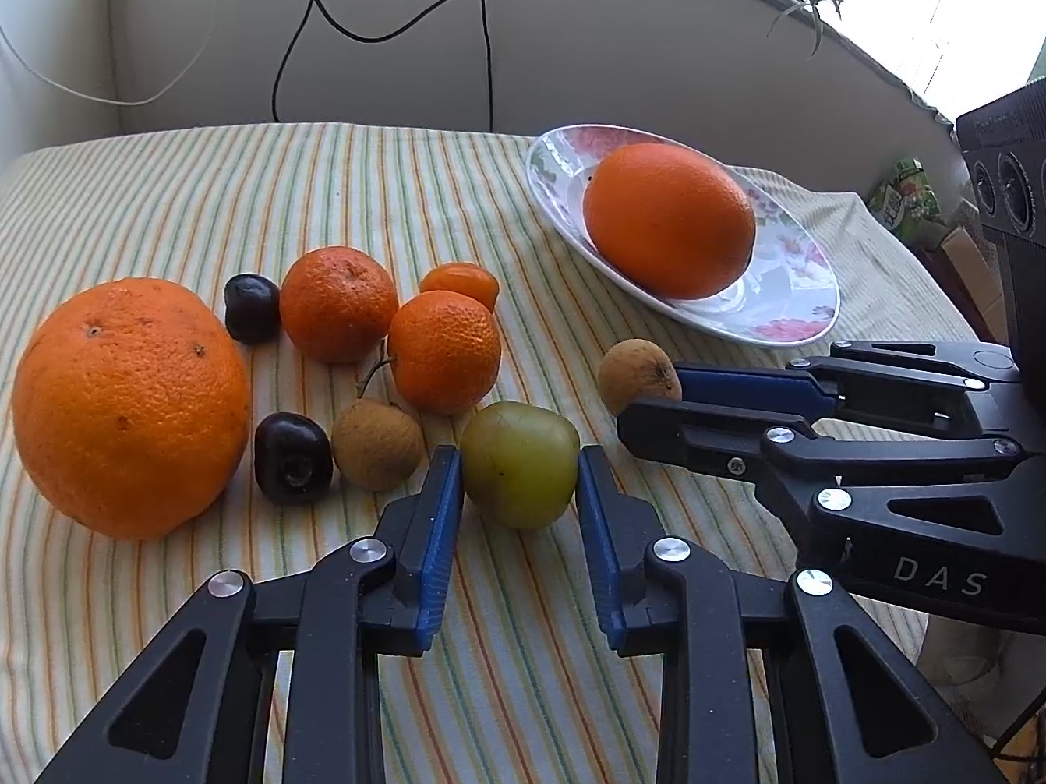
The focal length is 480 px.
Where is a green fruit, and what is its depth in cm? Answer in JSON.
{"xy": [518, 453], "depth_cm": 11.2}
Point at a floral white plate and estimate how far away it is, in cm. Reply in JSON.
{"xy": [786, 301], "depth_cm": 21.7}
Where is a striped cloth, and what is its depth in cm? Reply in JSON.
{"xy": [518, 724], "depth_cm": 9.1}
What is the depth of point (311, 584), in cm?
6.7
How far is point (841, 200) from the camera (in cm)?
40.7
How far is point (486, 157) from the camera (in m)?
0.276
